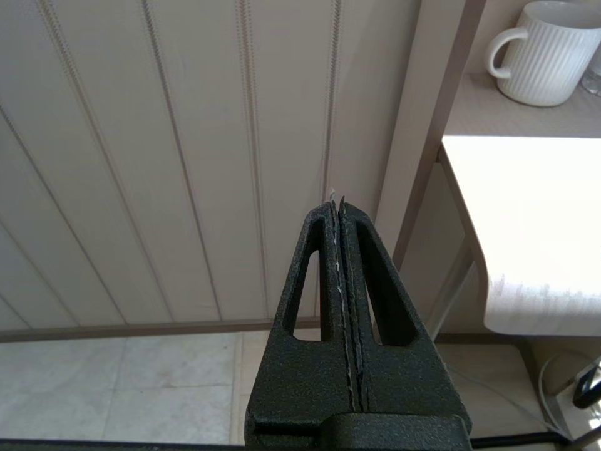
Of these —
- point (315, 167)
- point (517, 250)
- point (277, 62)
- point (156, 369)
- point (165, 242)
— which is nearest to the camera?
point (517, 250)

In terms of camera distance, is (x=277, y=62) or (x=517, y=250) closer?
(x=517, y=250)

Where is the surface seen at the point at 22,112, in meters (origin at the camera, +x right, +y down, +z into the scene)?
(-0.432, -0.176, 0.628)

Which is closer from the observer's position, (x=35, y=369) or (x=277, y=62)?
(x=277, y=62)

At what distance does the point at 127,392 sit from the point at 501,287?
99.4cm

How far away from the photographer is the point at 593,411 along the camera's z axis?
987 millimetres

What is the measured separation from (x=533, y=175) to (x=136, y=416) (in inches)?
39.58

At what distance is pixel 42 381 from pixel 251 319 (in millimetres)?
570

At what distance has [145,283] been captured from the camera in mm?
997

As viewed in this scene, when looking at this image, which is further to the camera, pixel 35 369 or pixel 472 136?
pixel 35 369

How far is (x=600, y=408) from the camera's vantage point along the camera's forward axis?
0.991m

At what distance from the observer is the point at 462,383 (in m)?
1.050

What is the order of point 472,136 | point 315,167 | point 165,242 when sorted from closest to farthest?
point 472,136
point 315,167
point 165,242

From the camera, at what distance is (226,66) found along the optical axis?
0.583 m

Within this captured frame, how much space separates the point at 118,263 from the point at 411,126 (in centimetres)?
72.1

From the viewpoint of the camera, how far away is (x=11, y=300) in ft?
3.391

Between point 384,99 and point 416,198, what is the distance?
175 millimetres

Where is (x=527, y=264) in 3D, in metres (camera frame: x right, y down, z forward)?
(0.197, 0.034, 0.350)

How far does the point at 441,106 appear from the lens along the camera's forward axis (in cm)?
43.9

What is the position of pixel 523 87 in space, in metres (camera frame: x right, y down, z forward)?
(0.276, -0.171, 0.504)

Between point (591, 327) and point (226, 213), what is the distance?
0.623 metres

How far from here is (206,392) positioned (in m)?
1.020

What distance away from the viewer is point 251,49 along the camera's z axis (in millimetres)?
564
